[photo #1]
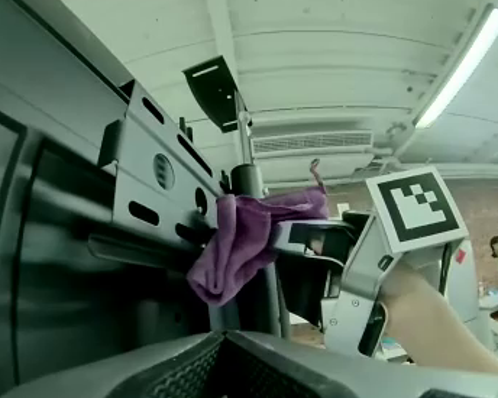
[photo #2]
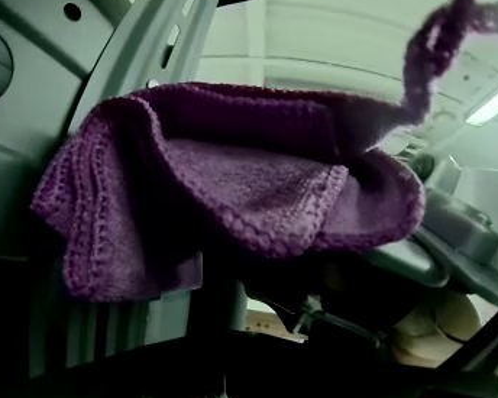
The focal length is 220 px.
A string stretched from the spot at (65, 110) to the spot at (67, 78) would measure 0.6in.
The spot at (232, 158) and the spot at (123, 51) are 3.5in apart.
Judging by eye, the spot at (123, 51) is 3.6in from the camera.
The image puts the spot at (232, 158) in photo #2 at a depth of 2.6in.
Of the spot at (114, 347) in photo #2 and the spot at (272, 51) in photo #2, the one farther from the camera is the spot at (272, 51) in photo #2.
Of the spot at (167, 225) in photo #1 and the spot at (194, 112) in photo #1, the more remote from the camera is the spot at (194, 112) in photo #1.
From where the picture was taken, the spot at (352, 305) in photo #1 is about 5.9in away.
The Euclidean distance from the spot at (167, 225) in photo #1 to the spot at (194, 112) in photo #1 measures 82.2in.
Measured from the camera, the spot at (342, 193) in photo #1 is 112.4in away.
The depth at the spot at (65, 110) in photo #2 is 3.3in.
